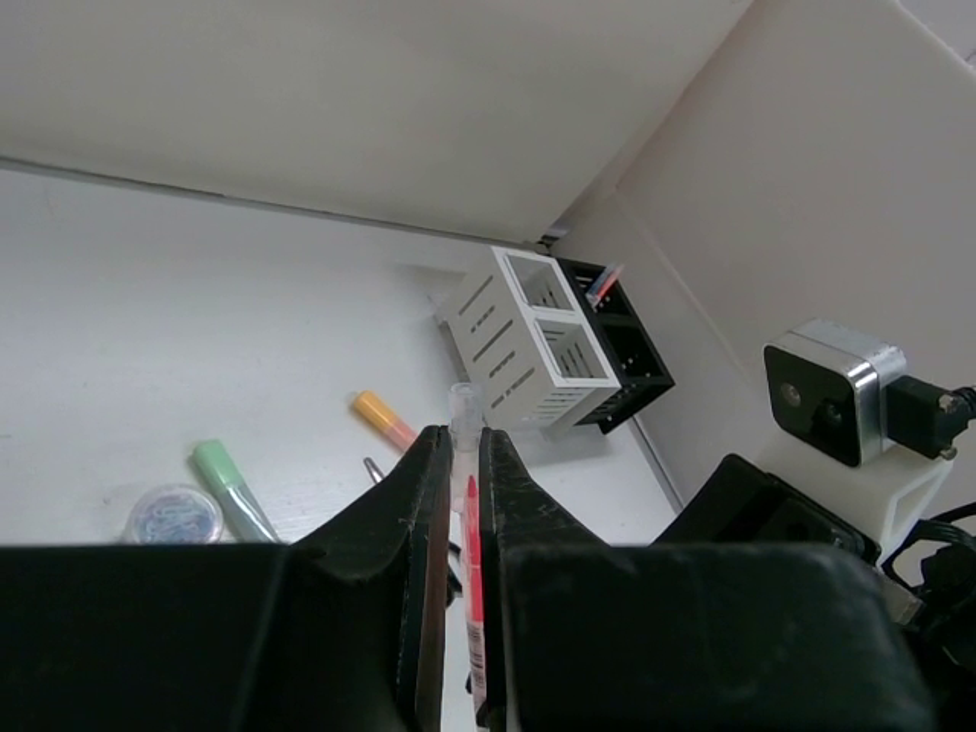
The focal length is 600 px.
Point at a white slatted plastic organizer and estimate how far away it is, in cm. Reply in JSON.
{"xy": [526, 343], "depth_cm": 62.6}
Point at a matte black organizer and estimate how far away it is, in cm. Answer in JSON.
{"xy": [642, 372], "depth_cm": 74.3}
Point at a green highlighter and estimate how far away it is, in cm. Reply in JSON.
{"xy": [246, 517], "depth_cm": 47.0}
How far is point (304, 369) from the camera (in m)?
0.594
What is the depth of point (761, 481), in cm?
20.8
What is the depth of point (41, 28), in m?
0.477
